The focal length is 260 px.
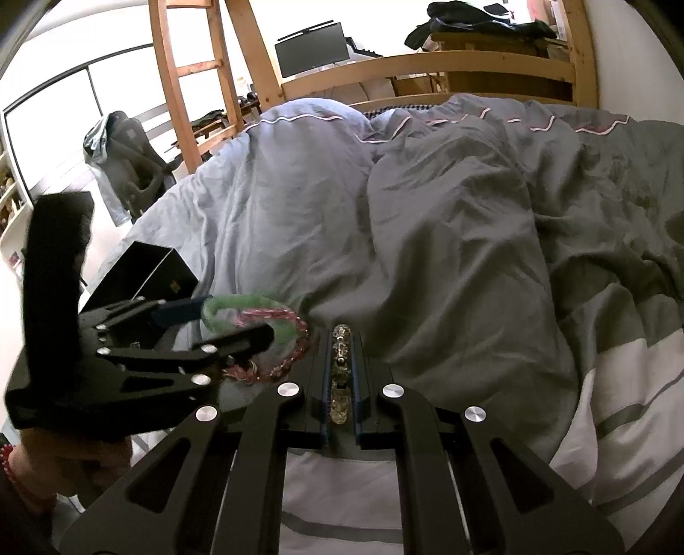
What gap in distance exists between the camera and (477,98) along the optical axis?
0.428 metres

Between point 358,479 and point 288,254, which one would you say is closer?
point 358,479

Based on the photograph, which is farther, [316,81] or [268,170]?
[316,81]

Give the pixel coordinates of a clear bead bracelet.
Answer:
(340, 367)

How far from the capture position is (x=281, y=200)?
31.3 cm

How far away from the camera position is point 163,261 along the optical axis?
0.747 ft

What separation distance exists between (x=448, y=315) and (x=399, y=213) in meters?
0.097

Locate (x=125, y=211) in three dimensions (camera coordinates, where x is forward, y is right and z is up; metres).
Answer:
(1.097, -1.228, 0.368)

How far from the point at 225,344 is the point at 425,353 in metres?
0.109

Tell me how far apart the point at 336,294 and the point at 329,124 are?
36.7cm

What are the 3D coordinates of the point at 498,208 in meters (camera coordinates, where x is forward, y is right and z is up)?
(0.154, 0.107, 0.047)

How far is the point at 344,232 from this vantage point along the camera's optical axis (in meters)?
0.241

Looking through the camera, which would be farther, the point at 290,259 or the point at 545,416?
the point at 290,259

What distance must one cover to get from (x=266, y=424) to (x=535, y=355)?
0.115m

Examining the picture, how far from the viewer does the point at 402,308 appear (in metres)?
0.150

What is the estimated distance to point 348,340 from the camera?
0.115m

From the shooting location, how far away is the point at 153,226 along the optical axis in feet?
1.170

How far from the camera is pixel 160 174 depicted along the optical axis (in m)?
1.131
